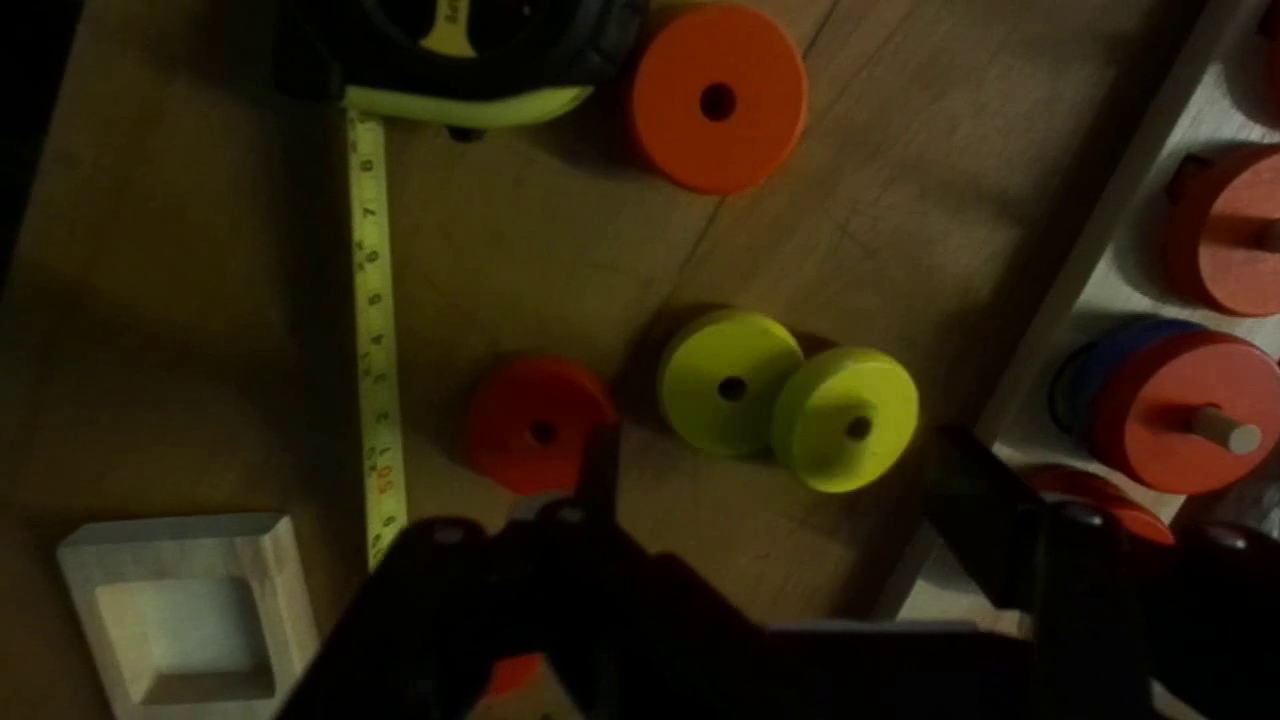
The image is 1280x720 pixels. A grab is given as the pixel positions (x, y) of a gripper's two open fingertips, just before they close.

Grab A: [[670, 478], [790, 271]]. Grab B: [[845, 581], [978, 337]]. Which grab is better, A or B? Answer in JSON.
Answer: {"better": "A", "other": "slips"}

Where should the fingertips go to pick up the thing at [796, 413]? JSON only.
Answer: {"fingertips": [[749, 490], [813, 280]]}

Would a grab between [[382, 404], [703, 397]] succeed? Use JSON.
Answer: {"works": false, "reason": "blocked"}

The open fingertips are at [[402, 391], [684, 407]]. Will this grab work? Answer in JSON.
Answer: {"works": false, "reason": "blocked"}

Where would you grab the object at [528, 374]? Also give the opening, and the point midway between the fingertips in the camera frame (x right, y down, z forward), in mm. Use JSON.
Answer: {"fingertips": [[431, 383], [643, 451]], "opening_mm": 57, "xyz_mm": [-27, 14, 188]}

